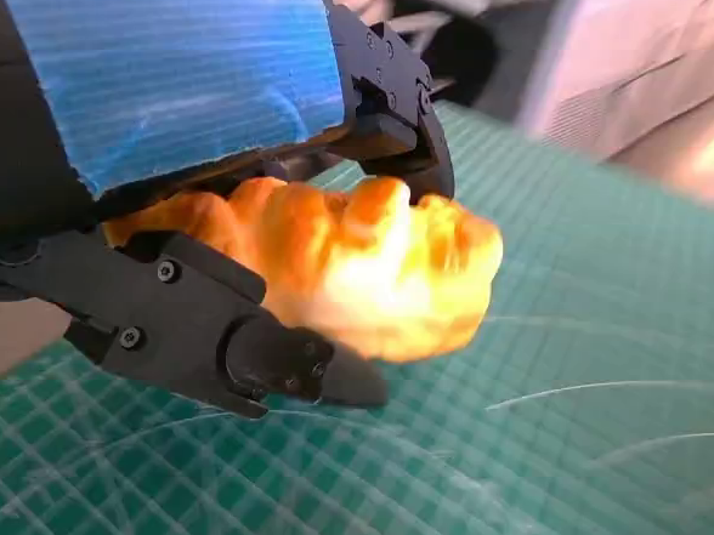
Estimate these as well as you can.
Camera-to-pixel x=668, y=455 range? approximately 156 millimeters
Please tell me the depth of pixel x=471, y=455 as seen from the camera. approximately 147 millimeters
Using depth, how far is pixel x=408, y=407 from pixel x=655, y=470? approximately 81 millimeters
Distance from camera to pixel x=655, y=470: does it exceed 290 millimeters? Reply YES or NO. NO
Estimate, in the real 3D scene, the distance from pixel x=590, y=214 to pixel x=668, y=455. approximately 148 millimeters
